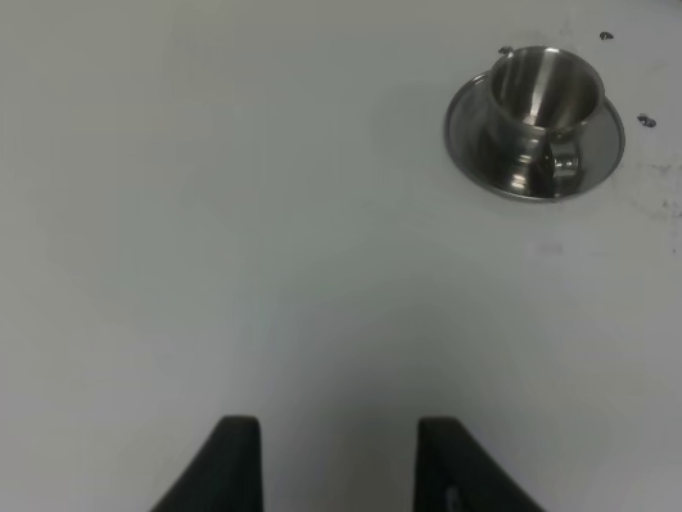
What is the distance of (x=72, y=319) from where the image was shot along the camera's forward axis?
15.12 inches

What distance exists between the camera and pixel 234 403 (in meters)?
0.363

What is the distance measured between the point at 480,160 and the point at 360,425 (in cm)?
16.5

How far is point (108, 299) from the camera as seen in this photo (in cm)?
39.0

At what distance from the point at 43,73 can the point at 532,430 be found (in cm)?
34.7

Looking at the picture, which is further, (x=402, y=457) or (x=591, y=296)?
(x=591, y=296)

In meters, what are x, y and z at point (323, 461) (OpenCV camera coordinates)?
(-0.008, 0.092, 0.349)

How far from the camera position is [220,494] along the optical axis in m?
0.095

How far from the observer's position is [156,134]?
44.9cm

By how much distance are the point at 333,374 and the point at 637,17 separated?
0.316 metres

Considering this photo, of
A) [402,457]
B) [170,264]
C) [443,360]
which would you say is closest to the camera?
[402,457]

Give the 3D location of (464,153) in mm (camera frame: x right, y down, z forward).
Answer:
(69, -57, 437)

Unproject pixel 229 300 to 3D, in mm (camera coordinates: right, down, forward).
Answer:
(-56, 22, 391)

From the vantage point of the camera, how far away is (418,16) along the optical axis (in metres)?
0.506

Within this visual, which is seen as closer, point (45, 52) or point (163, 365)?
point (163, 365)

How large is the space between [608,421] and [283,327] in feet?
0.515

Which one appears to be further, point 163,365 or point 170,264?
point 170,264

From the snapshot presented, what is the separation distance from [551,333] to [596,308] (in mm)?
28

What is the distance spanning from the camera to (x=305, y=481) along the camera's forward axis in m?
0.344

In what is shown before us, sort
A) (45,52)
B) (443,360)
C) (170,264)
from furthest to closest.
(45,52) → (170,264) → (443,360)

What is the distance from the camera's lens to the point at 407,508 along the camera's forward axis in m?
0.339

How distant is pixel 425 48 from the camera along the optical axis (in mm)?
490

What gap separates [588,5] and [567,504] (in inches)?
12.84
